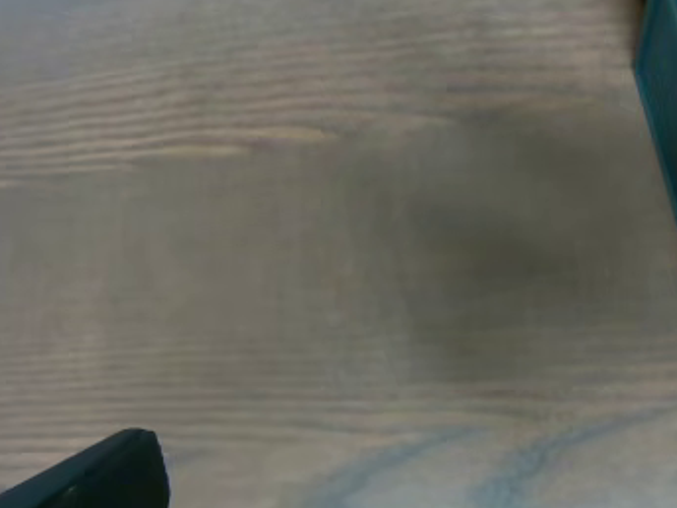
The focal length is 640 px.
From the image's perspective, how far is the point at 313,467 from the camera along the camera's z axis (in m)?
0.346

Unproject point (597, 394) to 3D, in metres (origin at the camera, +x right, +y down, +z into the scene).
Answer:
(0.133, 0.073, 0.313)

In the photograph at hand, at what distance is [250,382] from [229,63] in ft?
0.712

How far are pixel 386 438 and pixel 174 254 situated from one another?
0.569 ft

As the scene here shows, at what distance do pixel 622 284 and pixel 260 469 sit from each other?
218 millimetres

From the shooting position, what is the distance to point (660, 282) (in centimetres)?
32.0

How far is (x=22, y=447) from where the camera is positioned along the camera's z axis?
40.0 centimetres

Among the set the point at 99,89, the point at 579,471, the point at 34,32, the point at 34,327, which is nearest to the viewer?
the point at 579,471

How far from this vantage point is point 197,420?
1.227 feet

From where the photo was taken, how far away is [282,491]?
0.347 meters

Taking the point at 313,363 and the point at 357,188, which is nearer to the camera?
the point at 313,363

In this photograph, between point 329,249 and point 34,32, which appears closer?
point 329,249

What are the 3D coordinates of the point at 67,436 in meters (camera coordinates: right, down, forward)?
(-0.150, 0.103, 0.395)

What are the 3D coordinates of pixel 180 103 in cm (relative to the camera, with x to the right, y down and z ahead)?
(-10.3, -10.1, 45.0)

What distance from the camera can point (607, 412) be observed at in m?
0.309

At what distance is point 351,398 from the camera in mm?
351

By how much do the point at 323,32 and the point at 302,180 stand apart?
11.0 centimetres

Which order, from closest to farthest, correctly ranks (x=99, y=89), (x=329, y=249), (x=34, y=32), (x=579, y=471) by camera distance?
(x=579, y=471) → (x=329, y=249) → (x=99, y=89) → (x=34, y=32)

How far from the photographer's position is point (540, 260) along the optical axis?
0.343m

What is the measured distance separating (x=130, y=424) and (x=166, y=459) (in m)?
0.031

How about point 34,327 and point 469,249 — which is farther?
point 34,327

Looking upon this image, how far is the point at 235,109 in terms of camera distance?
0.436 metres

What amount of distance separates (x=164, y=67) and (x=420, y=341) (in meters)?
0.266
